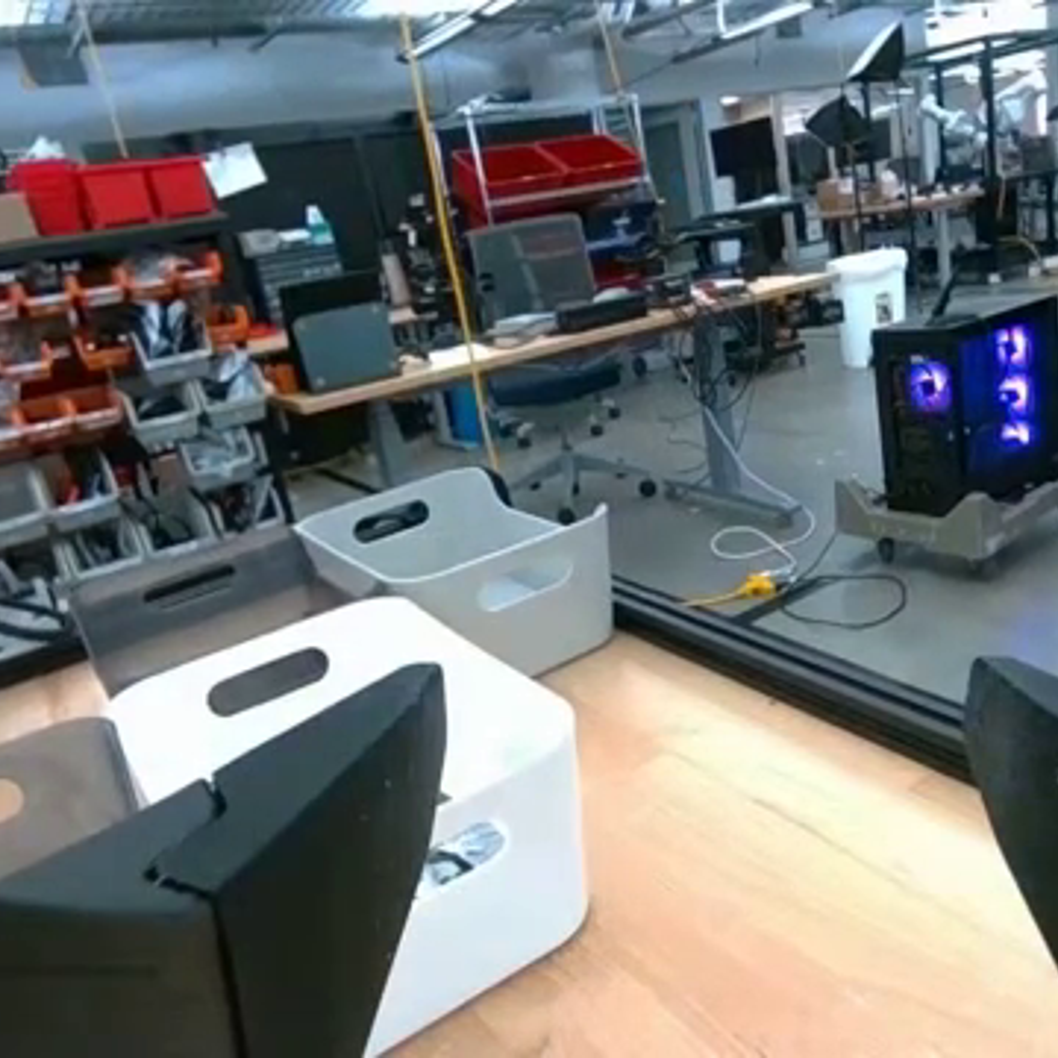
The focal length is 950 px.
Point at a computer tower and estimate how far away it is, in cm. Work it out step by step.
Location: (968, 368)
Opposite edges: (964, 314), (980, 493)
Apparent size = √((980 - 964)² + (493 - 314)²) = 180 px
Real size ≈ 47.1 cm
Depth = focal length × real size / apparent size = 950 × 47.1 / 180 = 248.6 cm
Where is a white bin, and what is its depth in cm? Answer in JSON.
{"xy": [504, 571], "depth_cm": 51.9}
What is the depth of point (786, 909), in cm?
34.7
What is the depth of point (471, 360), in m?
2.391
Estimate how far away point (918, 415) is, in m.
2.523
